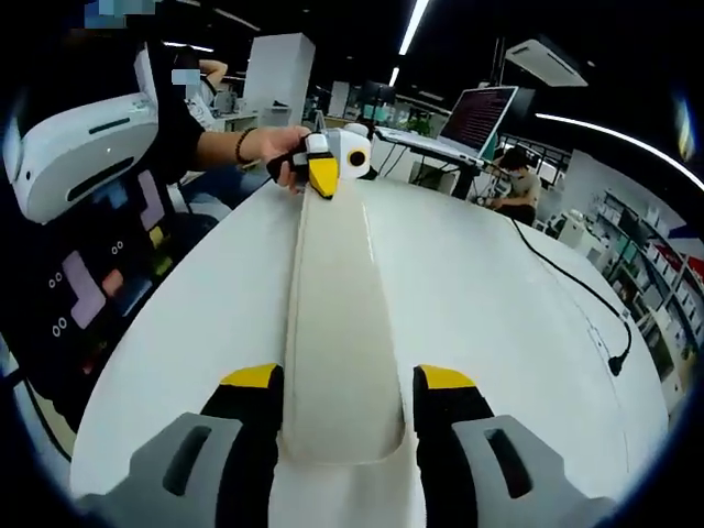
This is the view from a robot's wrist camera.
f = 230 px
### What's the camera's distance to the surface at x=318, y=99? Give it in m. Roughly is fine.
4.28

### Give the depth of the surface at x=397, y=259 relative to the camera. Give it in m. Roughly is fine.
0.26

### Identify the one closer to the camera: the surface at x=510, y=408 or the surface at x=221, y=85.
surface at x=510, y=408

